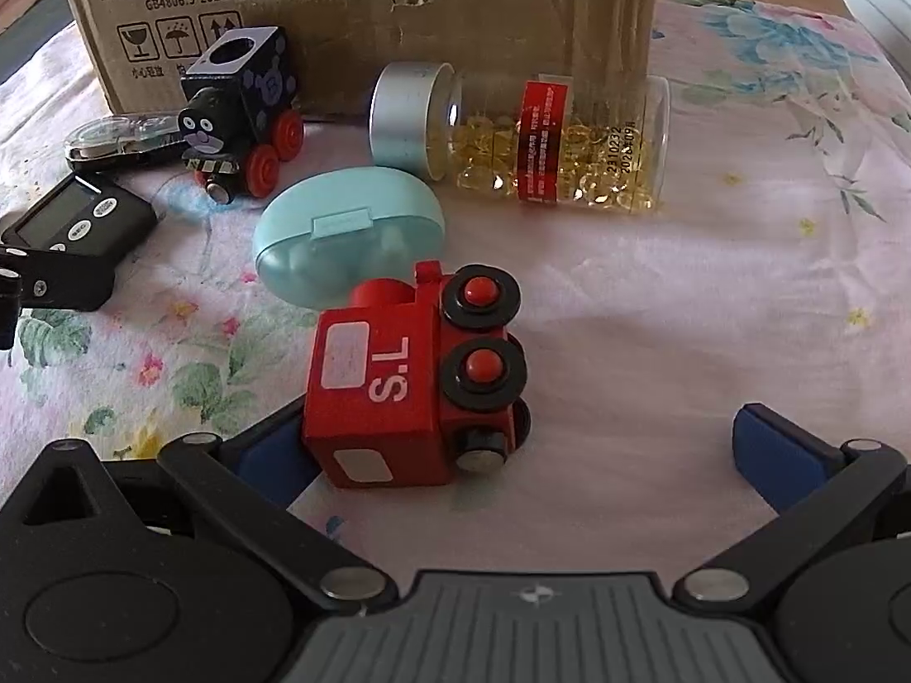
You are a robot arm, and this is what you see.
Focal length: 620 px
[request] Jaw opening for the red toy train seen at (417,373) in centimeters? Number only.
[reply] 4.9
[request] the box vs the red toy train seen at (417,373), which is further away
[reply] box
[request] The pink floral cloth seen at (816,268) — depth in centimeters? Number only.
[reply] 18.9
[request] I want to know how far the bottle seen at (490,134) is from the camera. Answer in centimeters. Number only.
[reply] 18.7
